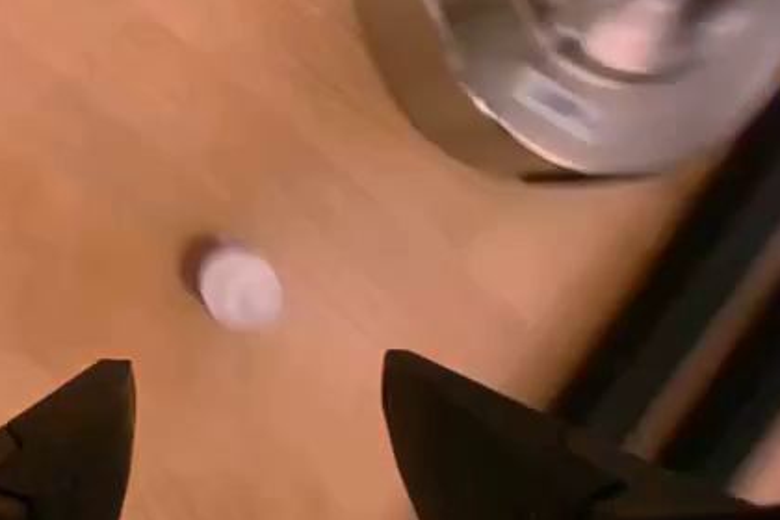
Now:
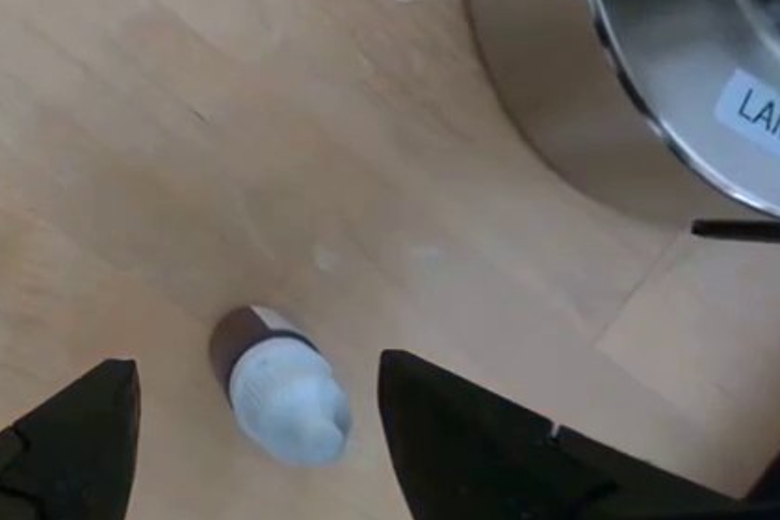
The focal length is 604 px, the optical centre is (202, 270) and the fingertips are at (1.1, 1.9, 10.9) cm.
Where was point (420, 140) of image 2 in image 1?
[332, 114]
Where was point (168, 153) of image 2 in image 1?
[149, 122]
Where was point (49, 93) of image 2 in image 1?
[61, 76]
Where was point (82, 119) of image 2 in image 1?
[86, 96]
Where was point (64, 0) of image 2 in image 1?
[72, 6]
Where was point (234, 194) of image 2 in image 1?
[198, 152]
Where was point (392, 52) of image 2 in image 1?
[308, 48]
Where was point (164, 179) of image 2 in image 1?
[146, 141]
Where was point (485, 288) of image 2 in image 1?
[379, 223]
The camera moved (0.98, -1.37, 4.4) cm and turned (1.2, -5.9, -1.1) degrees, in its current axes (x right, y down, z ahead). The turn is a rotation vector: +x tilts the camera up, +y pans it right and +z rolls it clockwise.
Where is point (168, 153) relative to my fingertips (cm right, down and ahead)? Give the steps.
Match in image 1: (149, 122)
Lens distortion: small
Without the rotation = (149, 122) rotated by (-1.2, 5.9, 1.1) degrees = (214, 135)
Parallax in x = 214 - 168 = 46 px
Pixels from centre = 214 - 202 = 12 px
Depth = (focal length × move right - pixels from centre × move ahead) / parallax = (604 × 0.98 - 12 × 4.4) / 46 = (591.92 - 52.8) / 46 = 539.12 / 46 = 11.7 cm
Right of the camera = (x - centre x) × depth / focal length = (168 - 202) × 11.7 / 604 = -0.7 cm
Down from the camera = (y - centre y) × depth / focal length = (153 - 270) × 11.7 / 604 = -2.3 cm
Offset = (right, down, depth) - fingertips = (-0.7, -2.3, 11.7) - (1.1, 1.9, 10.9) = (-1.8, -4.2, 0.8) cm
Is that point where the fingertips would close? no
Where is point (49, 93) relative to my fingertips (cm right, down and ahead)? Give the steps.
Match in image 1: (61, 76)
Lens distortion: small
Without the rotation = (61, 76) rotated by (-1.2, 5.9, 1.1) degrees = (129, 91)
Parallax in x = 129 - 49 = 80 px
Pixels from centre = 129 - 202 = -73 px
Depth = (focal length × move right - pixels from centre × move ahead) / parallax = (604 × 0.98 - (-73) × 4.4) / 80 = (591.92 - (-321.2)) / 80 = 913.12 / 80 = 11.4 cm
Right of the camera = (x - centre x) × depth / focal length = (49 - 202) × 11.4 / 604 = -2.9 cm
Down from the camera = (y - centre y) × depth / focal length = (93 - 270) × 11.4 / 604 = -3.3 cm
Offset = (right, down, depth) - fingertips = (-2.9, -3.3, 11.4) - (1.1, 1.9, 10.9) = (-4.0, -5.2, 0.5) cm
Is that point where the fingertips would close? no
